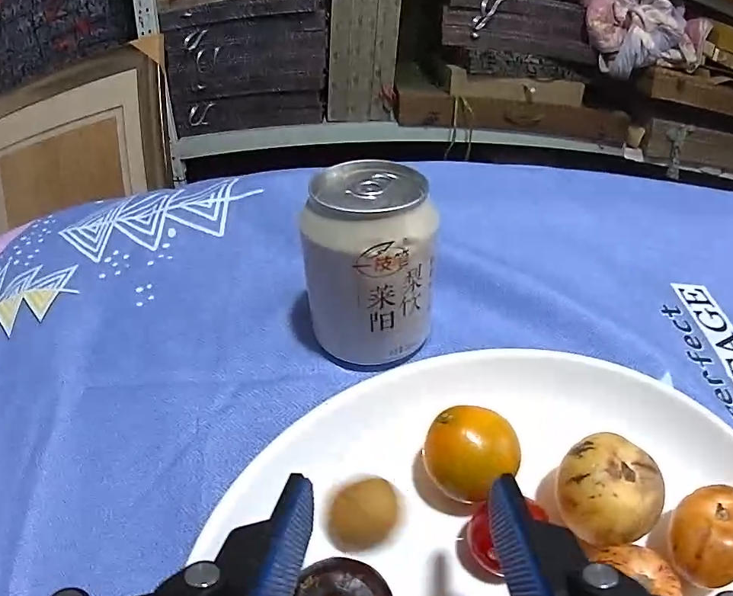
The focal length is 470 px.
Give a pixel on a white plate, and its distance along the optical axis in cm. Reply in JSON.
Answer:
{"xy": [559, 388], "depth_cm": 19.2}

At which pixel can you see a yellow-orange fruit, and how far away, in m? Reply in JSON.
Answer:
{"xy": [472, 452], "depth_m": 0.156}

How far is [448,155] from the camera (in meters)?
1.162

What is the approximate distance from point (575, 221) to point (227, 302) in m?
0.272

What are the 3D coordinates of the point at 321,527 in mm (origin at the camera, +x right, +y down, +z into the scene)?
(-18, 86, 162)

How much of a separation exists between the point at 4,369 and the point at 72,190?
0.953m

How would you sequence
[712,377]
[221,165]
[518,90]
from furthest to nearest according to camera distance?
[221,165], [518,90], [712,377]

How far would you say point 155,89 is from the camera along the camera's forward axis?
3.114 feet

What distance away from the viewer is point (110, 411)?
220 mm

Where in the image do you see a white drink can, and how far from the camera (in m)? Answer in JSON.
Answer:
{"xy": [369, 266], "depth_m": 0.199}

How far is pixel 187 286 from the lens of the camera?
296 millimetres

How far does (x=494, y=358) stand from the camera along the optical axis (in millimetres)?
196

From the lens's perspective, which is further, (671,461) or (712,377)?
(712,377)

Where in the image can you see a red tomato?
(481, 540)

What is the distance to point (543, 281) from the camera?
29.2cm

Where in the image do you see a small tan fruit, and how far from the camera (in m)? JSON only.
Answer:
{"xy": [363, 511], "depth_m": 0.154}

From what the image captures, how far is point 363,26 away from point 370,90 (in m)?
0.171

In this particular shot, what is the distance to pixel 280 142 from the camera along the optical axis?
113.3 cm

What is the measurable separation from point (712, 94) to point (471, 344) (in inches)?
47.09

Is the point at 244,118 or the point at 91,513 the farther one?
the point at 244,118

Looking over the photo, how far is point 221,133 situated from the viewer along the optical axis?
1122 millimetres

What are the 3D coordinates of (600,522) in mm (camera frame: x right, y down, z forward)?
(82, 76, 134)
